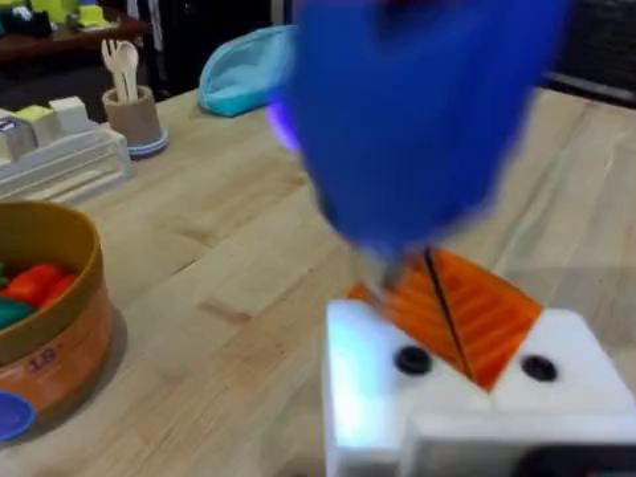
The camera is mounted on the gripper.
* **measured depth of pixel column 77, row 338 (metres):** 0.28
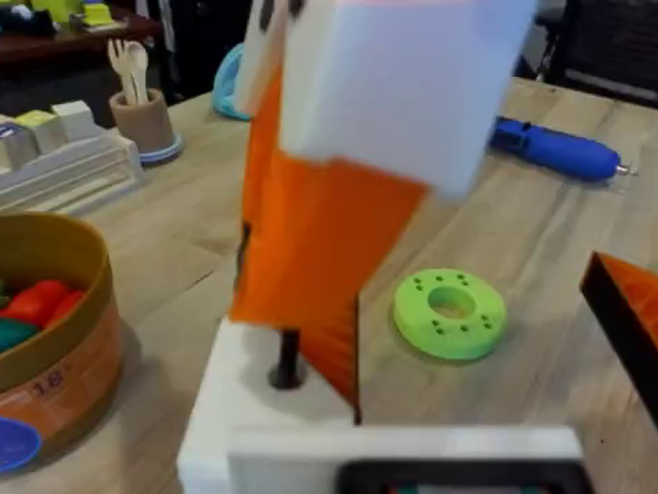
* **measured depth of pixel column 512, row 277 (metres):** 0.45
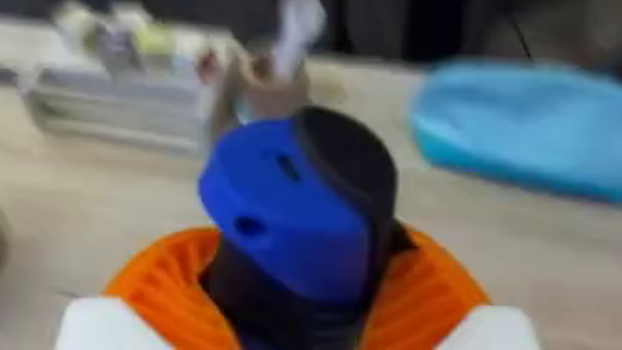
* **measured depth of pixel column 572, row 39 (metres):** 1.82
